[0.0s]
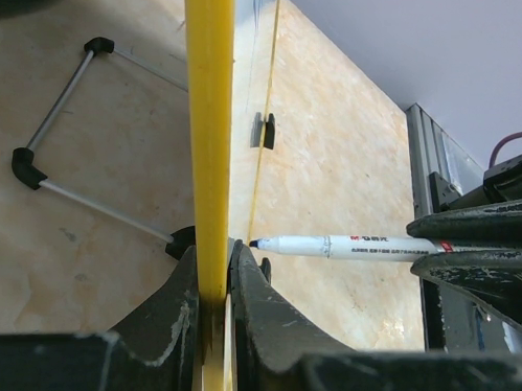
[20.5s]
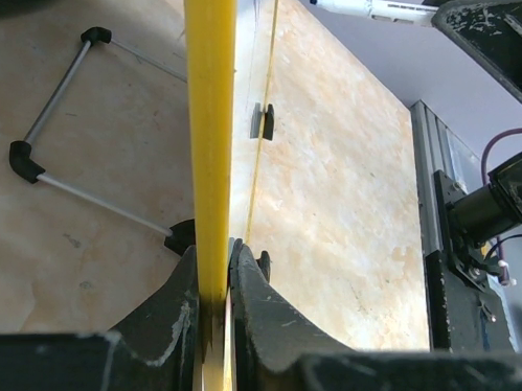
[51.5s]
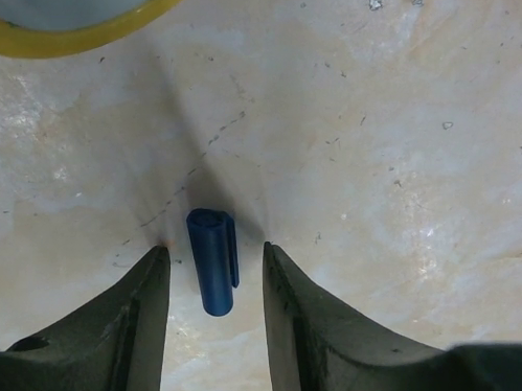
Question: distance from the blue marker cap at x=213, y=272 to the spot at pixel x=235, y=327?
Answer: ~4.2 centimeters

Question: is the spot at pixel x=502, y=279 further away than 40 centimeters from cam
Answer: nope

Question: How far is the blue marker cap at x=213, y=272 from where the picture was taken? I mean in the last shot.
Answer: ~14.4 centimeters

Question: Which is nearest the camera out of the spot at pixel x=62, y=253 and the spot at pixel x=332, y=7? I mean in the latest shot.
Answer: the spot at pixel x=332, y=7

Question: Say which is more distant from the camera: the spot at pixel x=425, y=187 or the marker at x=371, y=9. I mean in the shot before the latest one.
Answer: the spot at pixel x=425, y=187

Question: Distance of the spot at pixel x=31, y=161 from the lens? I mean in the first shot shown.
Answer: ~24.5 centimeters

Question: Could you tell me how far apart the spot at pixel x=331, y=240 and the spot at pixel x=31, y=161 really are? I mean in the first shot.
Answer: ~17.2 centimeters

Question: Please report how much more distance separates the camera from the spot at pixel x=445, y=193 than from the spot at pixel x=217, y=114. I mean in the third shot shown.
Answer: ~3.1 centimeters

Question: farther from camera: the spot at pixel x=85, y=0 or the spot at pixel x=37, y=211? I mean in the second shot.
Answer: the spot at pixel x=85, y=0

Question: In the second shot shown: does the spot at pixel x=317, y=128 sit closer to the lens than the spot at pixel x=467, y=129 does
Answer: yep

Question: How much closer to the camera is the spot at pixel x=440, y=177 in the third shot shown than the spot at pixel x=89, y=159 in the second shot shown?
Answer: 12.3 centimeters

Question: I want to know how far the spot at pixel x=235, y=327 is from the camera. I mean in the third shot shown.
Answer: ~17.6 centimeters

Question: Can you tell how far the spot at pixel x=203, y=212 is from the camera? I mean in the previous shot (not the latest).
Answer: ~8.3 centimeters

